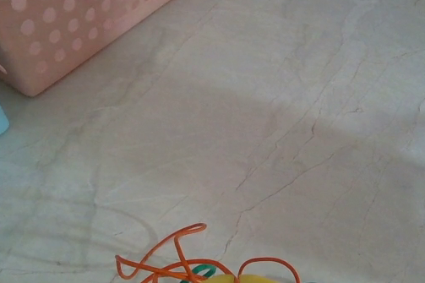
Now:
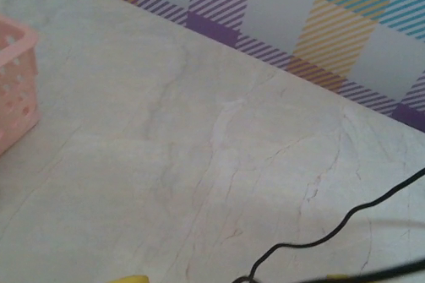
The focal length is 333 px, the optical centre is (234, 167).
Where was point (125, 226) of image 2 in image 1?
[263, 81]
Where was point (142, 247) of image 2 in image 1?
[276, 100]
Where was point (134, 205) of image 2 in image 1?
[271, 67]
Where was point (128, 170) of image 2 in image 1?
[267, 38]
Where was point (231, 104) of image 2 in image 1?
[364, 2]
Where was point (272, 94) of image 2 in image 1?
[405, 1]
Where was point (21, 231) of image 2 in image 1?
[182, 64]
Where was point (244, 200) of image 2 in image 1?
[368, 86]
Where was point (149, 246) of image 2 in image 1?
[283, 101]
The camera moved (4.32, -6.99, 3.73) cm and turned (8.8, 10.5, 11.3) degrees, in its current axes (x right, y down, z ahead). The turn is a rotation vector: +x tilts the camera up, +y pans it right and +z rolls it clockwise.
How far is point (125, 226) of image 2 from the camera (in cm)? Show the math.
Same point in image 1: (263, 81)
Lens distortion: small
With the camera's turn undone = (263, 81) rotated by (-8.8, -10.5, -11.3) degrees = (190, 135)
Parallax in y = 135 - 226 = -91 px
Pixels from centre = 135 - 167 = -32 px
Depth = (focal length * move down - pixels from centre * move ahead) / parallax = (333 * (-6.99) - (-32) * 3.73) / (-91) = (-2327.67 - (-119.36)) / (-91) = -2208.31 / (-91) = 24.3 cm
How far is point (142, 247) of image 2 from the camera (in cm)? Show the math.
Same point in image 1: (276, 100)
Lens distortion: small
With the camera's turn undone = (276, 100) rotated by (-8.8, -10.5, -11.3) degrees = (206, 151)
Parallax in y = 151 - 247 = -96 px
Pixels from centre = 151 - 167 = -16 px
Depth = (focal length * move down - pixels from centre * move ahead) / parallax = (333 * (-6.99) - (-16) * 3.73) / (-96) = (-2327.67 - (-59.68)) / (-96) = -2267.99 / (-96) = 23.6 cm
